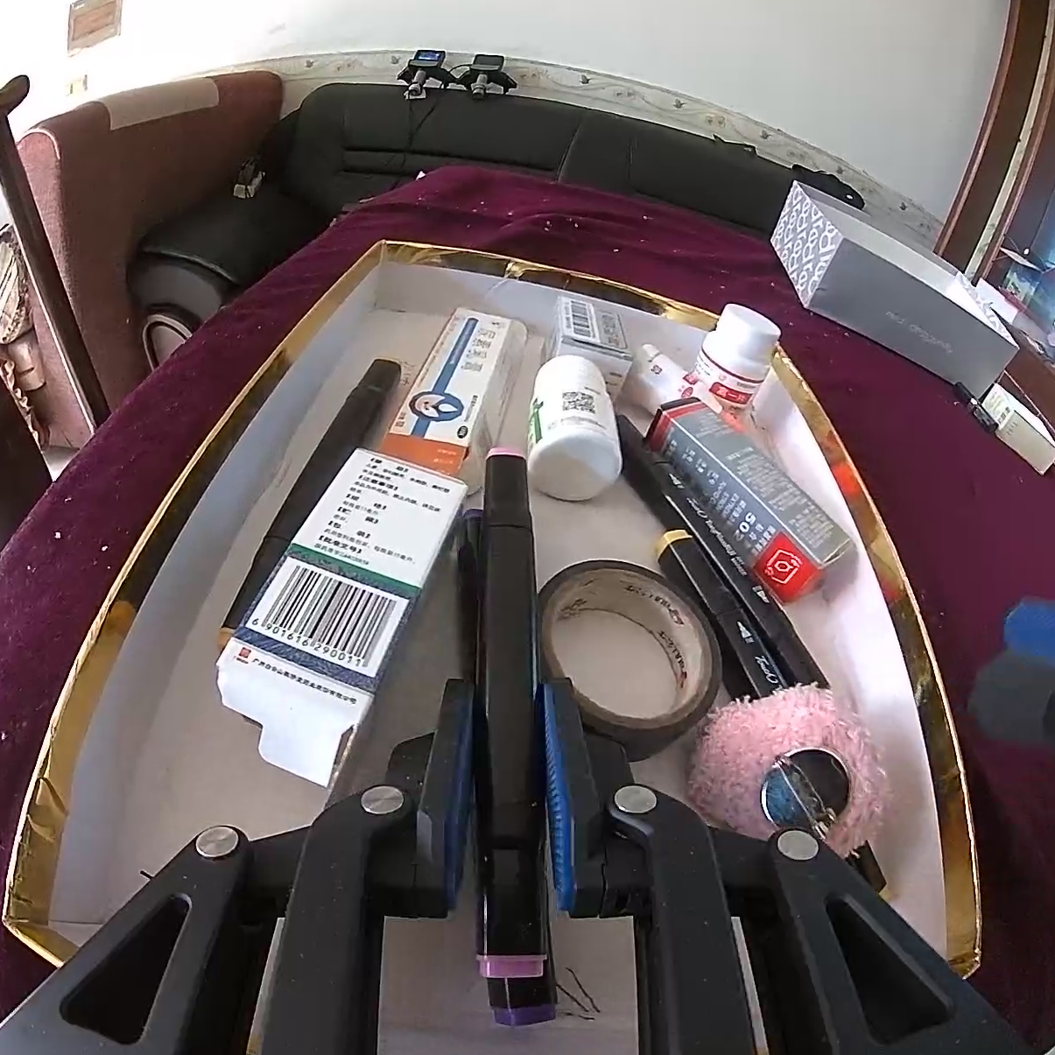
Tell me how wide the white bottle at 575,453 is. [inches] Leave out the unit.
1.2
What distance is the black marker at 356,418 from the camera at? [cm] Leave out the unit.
18.6
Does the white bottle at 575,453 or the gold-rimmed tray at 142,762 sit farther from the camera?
white bottle
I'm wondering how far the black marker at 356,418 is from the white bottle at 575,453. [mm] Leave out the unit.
80
